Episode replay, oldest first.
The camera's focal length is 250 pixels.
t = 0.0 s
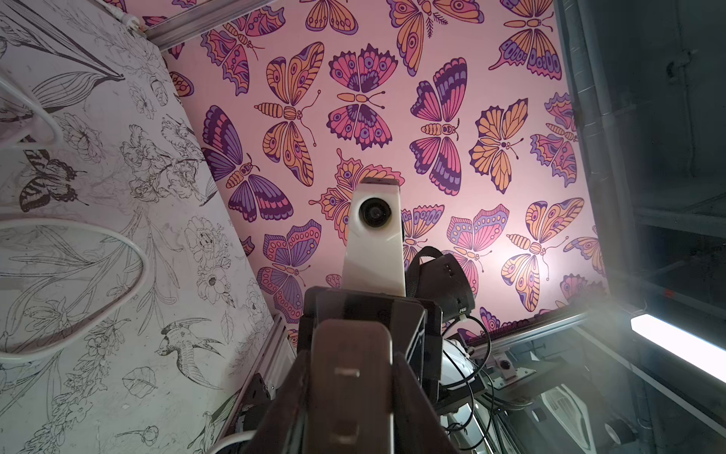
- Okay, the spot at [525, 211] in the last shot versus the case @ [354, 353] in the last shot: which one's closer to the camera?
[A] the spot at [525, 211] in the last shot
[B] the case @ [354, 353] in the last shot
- B
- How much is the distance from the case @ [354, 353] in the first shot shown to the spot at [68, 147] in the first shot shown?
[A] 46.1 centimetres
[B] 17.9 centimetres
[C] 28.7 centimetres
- A
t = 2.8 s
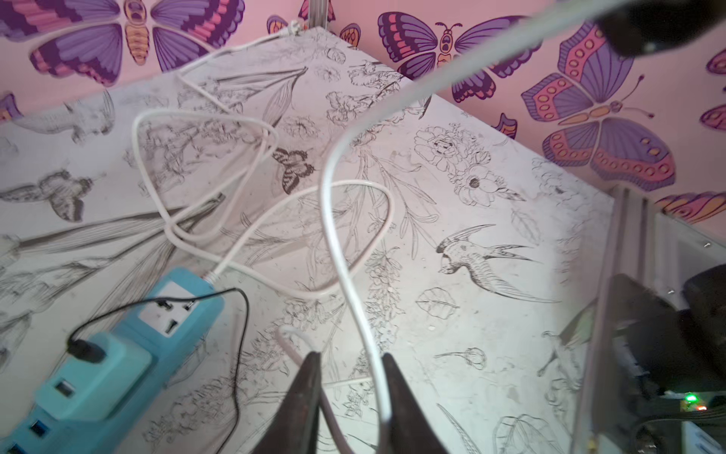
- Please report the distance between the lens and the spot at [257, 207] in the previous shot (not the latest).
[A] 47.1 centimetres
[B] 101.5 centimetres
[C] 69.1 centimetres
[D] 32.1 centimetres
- C
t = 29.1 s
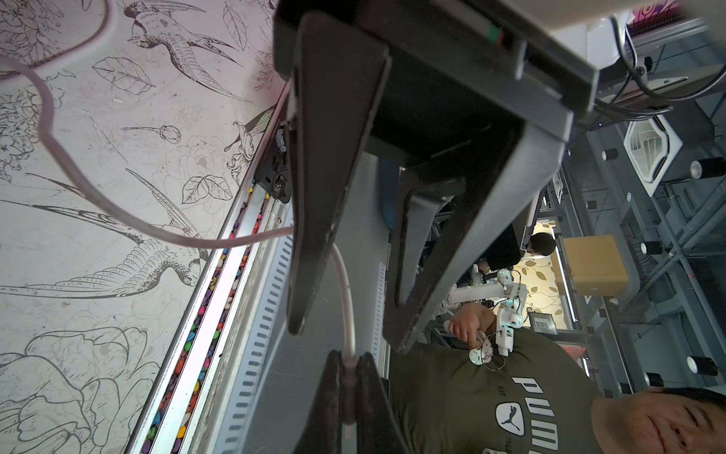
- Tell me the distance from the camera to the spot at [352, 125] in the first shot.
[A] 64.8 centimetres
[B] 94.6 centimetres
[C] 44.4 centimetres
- A
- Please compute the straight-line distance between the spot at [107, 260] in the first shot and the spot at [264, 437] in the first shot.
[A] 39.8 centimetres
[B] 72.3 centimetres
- A
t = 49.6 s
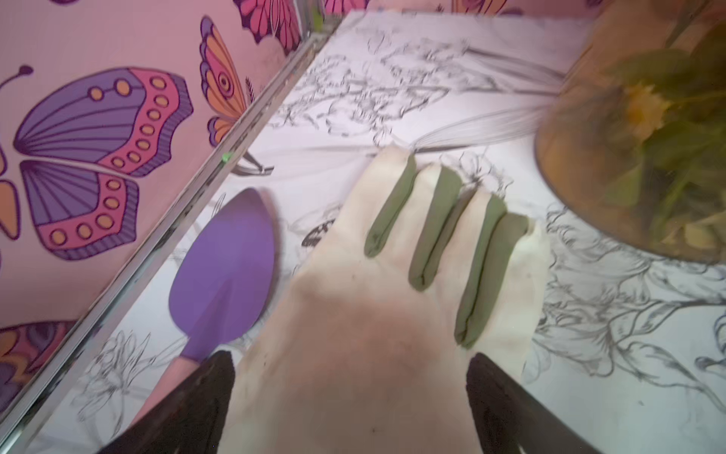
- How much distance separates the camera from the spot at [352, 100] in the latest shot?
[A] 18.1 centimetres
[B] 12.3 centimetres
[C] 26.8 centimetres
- C
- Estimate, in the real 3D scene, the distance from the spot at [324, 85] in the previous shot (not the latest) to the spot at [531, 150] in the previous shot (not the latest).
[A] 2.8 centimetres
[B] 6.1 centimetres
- B
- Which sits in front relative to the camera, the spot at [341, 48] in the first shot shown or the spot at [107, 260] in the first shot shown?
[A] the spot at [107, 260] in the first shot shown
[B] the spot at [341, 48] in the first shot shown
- A
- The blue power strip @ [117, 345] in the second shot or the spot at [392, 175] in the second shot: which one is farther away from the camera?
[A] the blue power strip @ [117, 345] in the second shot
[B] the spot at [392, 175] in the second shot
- B
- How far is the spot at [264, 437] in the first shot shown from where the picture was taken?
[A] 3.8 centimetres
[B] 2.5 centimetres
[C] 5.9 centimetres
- C
